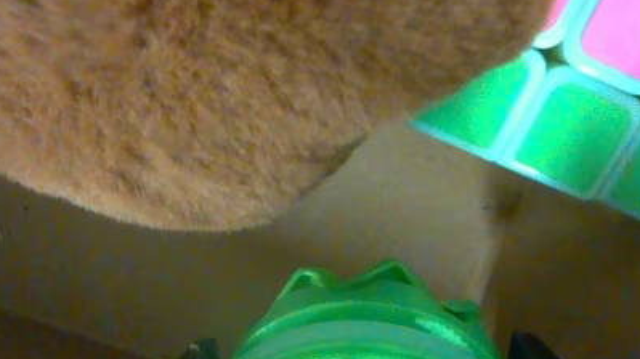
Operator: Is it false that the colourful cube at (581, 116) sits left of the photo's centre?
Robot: yes
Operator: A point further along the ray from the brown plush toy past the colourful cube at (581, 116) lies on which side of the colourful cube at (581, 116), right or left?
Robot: right
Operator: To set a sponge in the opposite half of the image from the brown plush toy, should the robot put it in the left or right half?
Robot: right
